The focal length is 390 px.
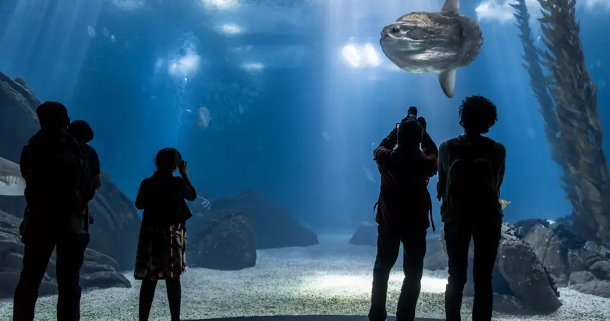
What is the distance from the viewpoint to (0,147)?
33.4 feet

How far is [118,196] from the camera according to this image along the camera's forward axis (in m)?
12.4

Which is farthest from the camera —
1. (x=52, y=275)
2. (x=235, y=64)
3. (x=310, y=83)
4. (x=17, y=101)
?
(x=310, y=83)

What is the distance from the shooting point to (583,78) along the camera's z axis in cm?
980

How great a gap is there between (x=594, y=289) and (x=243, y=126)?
159 feet

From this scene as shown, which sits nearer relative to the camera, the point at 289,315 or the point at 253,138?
the point at 289,315

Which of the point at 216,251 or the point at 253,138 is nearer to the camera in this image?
the point at 216,251

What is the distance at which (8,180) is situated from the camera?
241 inches

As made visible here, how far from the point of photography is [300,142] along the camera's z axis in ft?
208

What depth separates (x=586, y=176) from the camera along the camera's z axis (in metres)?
10.0

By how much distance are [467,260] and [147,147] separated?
70.9 meters

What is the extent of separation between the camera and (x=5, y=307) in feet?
18.7

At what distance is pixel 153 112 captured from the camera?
5581 centimetres

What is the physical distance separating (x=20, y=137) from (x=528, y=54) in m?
18.0

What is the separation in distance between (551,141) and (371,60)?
66.8ft

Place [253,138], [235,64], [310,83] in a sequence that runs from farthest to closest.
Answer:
1. [253,138]
2. [310,83]
3. [235,64]

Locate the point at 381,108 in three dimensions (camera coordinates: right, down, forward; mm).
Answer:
(10357, -7123, 53156)

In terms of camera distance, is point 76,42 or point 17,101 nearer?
point 17,101

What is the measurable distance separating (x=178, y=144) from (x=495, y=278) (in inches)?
2855

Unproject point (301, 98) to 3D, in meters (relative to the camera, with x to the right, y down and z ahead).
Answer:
(-0.43, -7.51, 47.31)

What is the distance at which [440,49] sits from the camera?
13.0 ft

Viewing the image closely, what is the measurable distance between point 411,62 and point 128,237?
1107cm

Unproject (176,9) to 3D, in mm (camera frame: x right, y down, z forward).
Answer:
(-8759, -10340, 26703)
